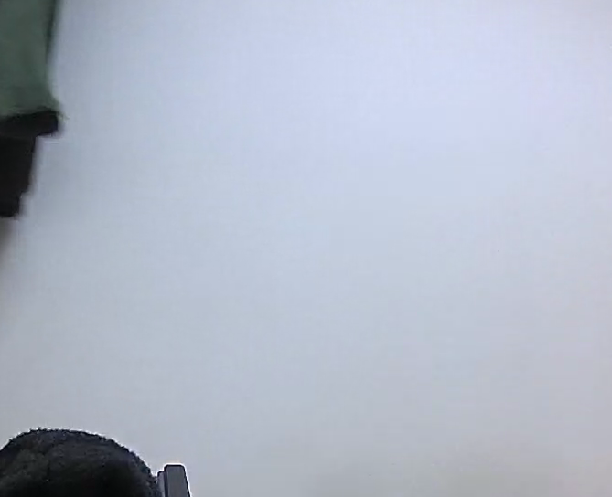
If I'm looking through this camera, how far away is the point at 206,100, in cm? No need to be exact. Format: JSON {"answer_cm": 129}
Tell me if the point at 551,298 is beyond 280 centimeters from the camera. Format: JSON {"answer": false}
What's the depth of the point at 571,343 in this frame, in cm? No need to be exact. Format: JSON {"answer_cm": 116}
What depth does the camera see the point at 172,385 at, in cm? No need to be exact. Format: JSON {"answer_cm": 109}
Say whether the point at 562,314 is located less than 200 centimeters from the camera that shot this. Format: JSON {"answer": true}
